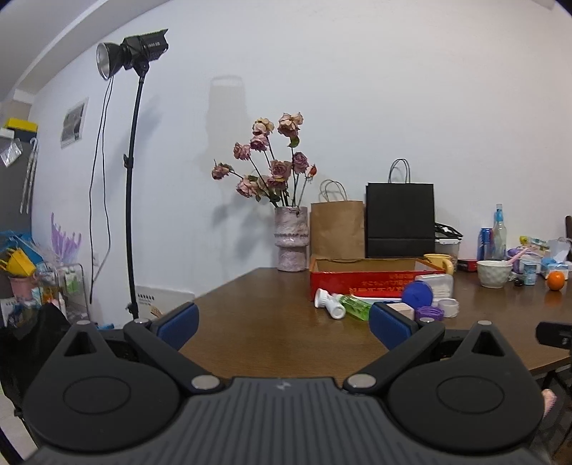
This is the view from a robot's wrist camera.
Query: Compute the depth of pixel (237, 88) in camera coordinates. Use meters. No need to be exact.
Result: approximately 1.11 meters
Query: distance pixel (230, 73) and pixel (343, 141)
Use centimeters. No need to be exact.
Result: approximately 67 centimeters
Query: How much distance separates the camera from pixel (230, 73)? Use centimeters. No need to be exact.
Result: approximately 112 centimeters
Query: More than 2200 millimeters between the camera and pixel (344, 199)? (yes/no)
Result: no
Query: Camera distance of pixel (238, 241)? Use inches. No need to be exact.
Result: approximately 45 inches
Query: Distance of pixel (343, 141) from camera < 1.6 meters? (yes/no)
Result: yes
